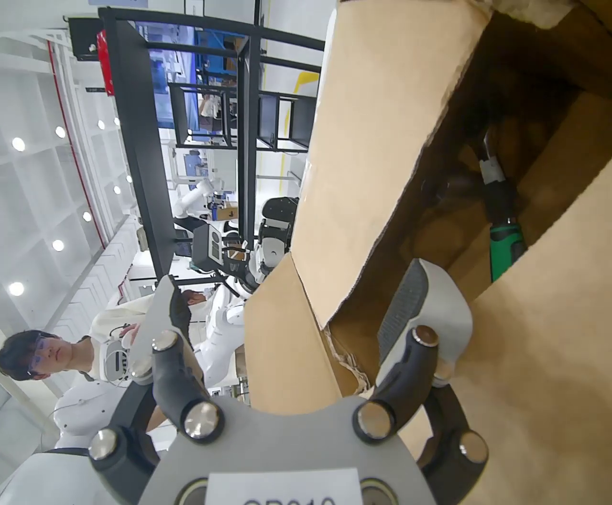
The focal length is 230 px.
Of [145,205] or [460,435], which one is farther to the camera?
[145,205]

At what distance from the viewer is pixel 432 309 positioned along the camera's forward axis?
72 millimetres

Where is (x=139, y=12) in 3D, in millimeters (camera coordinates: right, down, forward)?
(-350, -529, 446)

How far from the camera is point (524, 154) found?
0.601ft

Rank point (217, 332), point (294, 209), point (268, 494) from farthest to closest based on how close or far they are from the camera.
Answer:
point (217, 332) → point (294, 209) → point (268, 494)

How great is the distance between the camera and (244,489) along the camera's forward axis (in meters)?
0.053

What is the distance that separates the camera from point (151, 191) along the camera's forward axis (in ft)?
2.291

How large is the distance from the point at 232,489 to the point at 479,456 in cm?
6.5

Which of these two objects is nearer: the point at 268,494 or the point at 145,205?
the point at 268,494

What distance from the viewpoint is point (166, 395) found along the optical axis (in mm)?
62

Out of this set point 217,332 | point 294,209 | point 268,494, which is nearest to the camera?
point 268,494

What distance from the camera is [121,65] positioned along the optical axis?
1.616 ft

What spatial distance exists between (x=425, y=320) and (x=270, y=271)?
0.966 feet

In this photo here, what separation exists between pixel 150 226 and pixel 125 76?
387 millimetres

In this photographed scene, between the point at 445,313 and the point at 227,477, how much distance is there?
0.242 ft

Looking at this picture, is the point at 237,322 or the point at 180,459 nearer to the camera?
the point at 180,459

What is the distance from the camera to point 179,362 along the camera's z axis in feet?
0.232

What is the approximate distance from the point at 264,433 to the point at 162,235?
2.879 ft

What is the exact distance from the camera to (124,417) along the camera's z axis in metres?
0.066

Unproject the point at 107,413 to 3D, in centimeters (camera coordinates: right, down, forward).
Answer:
(-41.2, 34.3, 47.4)

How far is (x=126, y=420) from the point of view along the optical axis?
6.5 centimetres

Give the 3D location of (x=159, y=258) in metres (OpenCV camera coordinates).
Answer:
(-0.458, 0.021, 0.754)

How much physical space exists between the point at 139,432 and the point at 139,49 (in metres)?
0.903
